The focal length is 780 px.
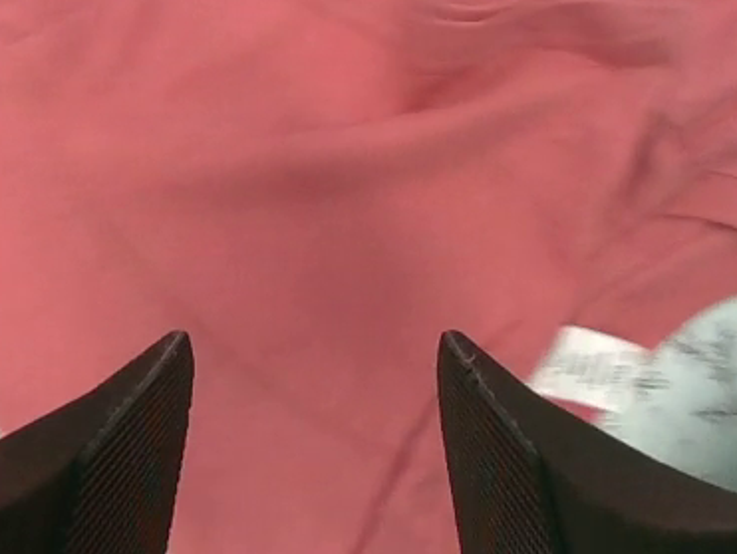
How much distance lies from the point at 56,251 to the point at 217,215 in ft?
0.188

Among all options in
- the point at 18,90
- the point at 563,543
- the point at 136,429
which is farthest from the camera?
the point at 18,90

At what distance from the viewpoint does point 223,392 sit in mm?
271

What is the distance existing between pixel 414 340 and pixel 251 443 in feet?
0.219

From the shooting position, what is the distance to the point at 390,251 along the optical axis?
0.882 feet

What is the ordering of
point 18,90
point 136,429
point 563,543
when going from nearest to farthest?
point 563,543 < point 136,429 < point 18,90

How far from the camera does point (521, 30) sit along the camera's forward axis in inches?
10.42

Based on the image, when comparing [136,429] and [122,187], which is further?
[122,187]

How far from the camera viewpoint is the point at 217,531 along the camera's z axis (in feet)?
0.896

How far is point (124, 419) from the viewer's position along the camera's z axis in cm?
9.8

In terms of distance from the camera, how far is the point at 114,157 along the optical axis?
0.849 ft

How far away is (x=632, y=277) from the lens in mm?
278

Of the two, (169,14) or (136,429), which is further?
(169,14)

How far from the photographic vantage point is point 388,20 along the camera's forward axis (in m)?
0.262

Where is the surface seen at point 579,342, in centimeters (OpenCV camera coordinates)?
(7.2, 2.2, 27.6)

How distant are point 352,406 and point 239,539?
6.1 centimetres

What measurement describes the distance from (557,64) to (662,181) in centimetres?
5.3

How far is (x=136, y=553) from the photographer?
0.102m

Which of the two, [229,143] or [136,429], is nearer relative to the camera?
[136,429]

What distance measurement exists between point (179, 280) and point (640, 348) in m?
0.161

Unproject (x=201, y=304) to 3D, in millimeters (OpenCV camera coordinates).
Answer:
(-58, 9, 267)

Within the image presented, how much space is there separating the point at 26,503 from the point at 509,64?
231 millimetres

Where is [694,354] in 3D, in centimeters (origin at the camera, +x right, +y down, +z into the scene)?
(11.6, 2.8, 28.7)
